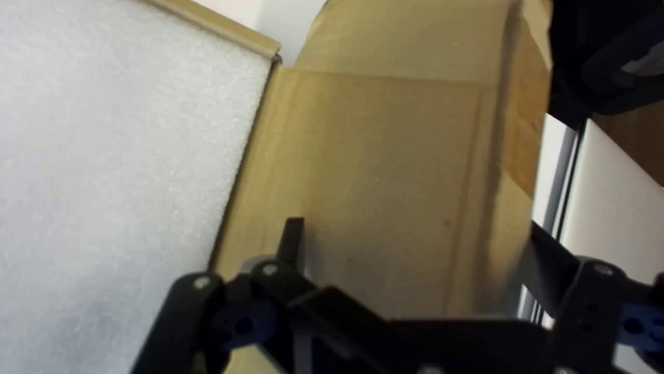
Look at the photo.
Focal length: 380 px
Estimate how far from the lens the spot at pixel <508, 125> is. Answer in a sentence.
From the viewpoint of this photo, the spot at pixel <508, 125> is 5.1 inches away.

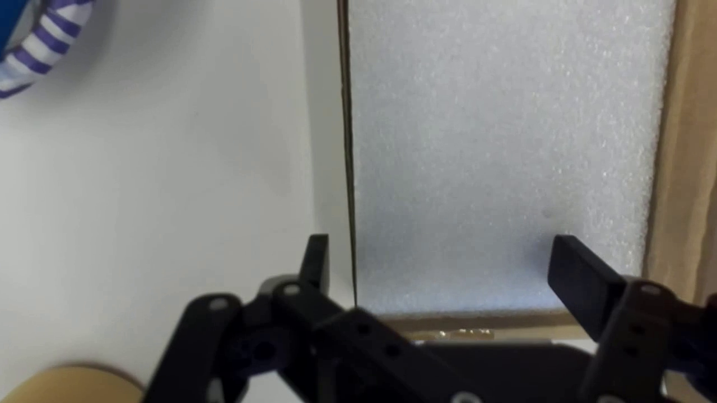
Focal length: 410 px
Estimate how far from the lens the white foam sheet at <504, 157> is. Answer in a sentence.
From the viewpoint of this photo, the white foam sheet at <504, 157> is 7.9 inches away.

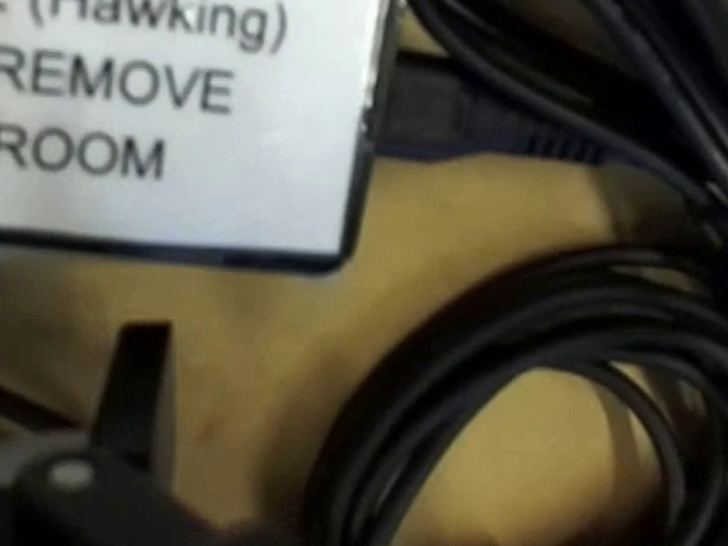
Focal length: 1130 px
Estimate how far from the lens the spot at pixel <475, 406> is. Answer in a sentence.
From the viewpoint of this photo, the spot at pixel <475, 406> is 7.8 inches away.

